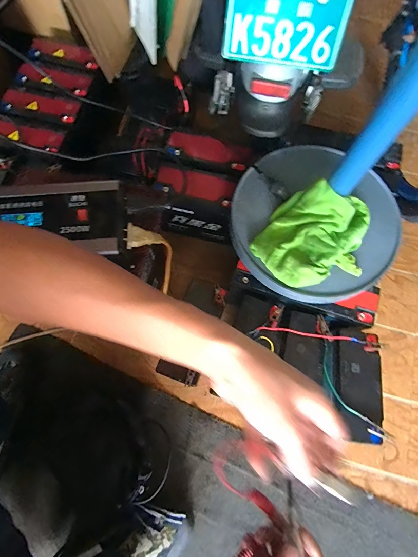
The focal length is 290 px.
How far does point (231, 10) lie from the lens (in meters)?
0.39

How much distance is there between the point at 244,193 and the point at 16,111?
0.51 meters

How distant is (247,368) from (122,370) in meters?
0.48

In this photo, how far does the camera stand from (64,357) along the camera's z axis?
611mm

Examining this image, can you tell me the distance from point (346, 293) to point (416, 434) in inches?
14.72

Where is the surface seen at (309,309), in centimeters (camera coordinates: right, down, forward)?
(17.6, 5.4, 50.1)

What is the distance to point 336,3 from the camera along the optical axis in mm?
383

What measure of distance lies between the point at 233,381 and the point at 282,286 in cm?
30.3

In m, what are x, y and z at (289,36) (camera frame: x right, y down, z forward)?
(0.114, -0.344, 0.407)

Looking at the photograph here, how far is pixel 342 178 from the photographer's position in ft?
1.28

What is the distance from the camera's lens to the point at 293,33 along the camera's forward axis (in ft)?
1.33

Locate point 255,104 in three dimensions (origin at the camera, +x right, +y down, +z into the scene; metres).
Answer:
(0.079, -0.293, 0.484)

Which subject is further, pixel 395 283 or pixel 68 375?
pixel 395 283

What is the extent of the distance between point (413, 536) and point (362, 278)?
50.3 centimetres

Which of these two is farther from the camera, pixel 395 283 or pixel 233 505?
pixel 395 283

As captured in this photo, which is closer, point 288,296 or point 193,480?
point 288,296

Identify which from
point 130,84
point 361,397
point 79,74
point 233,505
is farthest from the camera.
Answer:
point 130,84

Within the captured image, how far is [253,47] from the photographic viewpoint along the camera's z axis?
420mm

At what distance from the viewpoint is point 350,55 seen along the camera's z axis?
1.840 feet

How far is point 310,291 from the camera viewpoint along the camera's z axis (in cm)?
49.2

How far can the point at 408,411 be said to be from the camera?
60.7 centimetres

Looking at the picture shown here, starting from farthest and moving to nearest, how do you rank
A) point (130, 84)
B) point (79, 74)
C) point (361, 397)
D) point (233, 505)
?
point (130, 84)
point (79, 74)
point (233, 505)
point (361, 397)

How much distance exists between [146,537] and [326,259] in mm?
546
